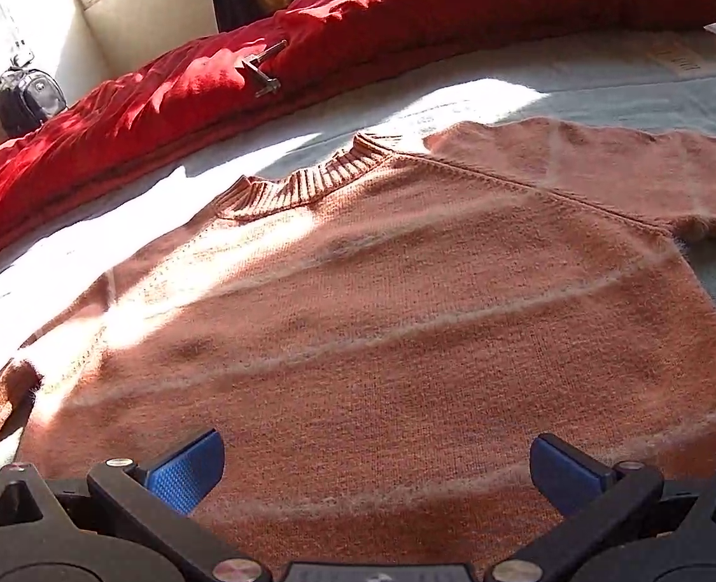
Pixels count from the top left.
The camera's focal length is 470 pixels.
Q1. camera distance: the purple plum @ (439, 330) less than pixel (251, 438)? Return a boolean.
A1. I'd need a view that shows the purple plum, and this one doesn't.

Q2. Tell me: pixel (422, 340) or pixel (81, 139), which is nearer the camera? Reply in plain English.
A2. It looks like pixel (422, 340) is nearer.

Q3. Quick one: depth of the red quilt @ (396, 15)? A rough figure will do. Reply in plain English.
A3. Its depth is about 0.58m.

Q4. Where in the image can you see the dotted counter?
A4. I can't find the dotted counter in this picture.

